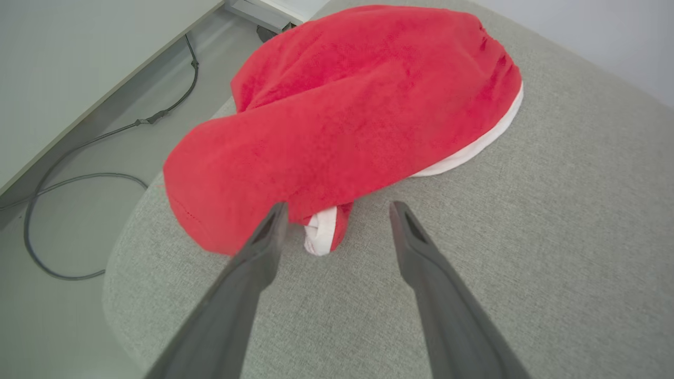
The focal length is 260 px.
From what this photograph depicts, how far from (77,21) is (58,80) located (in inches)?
4.22

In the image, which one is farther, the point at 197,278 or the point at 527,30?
the point at 527,30

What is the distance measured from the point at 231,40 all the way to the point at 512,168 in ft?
2.49

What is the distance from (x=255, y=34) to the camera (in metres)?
0.71

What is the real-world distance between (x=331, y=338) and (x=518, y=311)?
0.390 ft

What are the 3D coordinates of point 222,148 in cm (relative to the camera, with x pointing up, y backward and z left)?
(2.0, -15.1, 6.6)

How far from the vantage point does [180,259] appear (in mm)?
179

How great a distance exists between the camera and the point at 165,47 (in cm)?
57.0

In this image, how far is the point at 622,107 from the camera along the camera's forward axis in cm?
22.6

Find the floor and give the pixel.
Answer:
(78, 226)

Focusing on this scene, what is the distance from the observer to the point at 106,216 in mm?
500

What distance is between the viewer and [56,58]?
0.41 meters

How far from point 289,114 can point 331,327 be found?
13.4 centimetres

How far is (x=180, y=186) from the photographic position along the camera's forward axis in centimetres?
15.4

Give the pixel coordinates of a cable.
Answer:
[80, 178]

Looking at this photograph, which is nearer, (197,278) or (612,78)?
(197,278)

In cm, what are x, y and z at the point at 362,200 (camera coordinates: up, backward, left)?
(-1.3, -18.3, -1.8)

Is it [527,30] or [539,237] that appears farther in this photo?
[527,30]

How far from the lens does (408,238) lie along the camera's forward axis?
8.4 centimetres
